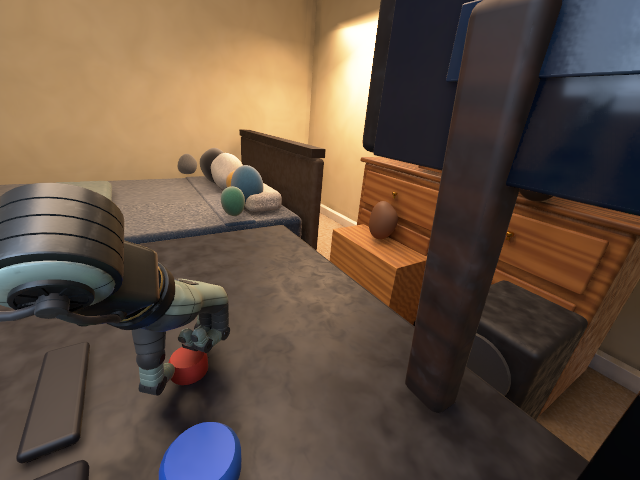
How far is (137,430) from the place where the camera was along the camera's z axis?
33.1 cm

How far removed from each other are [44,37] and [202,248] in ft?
8.975

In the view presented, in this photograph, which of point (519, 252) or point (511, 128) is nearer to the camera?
point (511, 128)

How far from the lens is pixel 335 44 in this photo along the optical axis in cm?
294.7

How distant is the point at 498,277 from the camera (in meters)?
1.256

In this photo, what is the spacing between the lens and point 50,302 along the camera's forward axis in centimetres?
17.3

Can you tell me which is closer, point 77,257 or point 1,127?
point 77,257

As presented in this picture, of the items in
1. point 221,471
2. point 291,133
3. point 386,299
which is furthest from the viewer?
point 291,133

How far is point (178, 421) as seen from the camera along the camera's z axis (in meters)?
0.344

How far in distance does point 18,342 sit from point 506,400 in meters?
0.707

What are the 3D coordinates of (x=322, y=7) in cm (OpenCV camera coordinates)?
(2.6, -240.7, 303.3)

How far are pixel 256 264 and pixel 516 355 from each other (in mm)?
692

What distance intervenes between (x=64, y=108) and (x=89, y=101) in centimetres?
18.8

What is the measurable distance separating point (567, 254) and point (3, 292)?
53.99 inches

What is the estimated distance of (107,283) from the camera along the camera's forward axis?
7.63 inches

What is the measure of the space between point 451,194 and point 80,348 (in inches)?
20.48

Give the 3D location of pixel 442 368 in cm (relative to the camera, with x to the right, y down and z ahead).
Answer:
(14.5, 15.2, 34.7)

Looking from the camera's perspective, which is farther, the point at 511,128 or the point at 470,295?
the point at 470,295

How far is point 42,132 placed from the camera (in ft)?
7.787

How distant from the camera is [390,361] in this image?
45.5cm

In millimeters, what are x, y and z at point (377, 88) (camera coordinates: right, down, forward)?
(71, -187, 362)

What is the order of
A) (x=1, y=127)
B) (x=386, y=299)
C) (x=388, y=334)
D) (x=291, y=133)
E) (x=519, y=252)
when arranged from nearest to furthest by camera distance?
(x=388, y=334) < (x=519, y=252) < (x=386, y=299) < (x=1, y=127) < (x=291, y=133)

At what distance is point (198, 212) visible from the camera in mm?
2002
